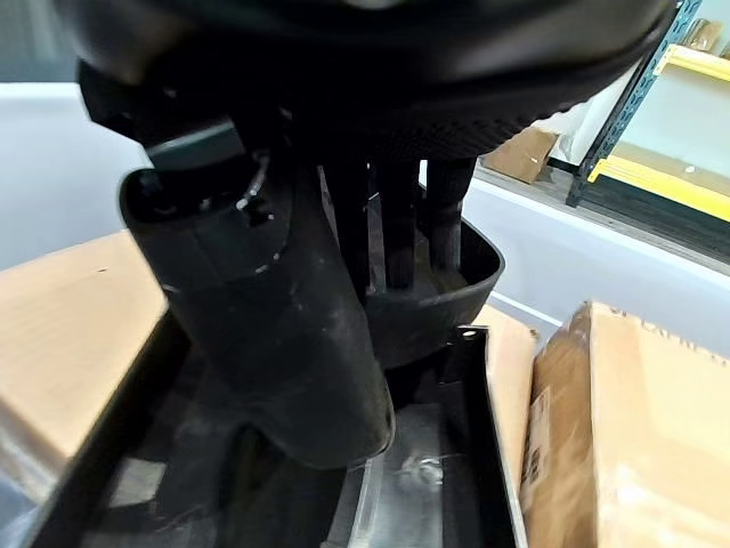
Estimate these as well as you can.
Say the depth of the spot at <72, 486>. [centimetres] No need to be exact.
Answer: The camera is 10 centimetres from the spot at <72, 486>.
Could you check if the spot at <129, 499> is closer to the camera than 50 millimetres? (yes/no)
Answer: no
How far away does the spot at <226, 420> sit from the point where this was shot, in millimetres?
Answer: Roughly 130 millimetres from the viewpoint.
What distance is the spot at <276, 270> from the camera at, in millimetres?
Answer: Approximately 54 millimetres.
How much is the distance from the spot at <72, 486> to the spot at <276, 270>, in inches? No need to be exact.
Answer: The distance is about 4 inches.
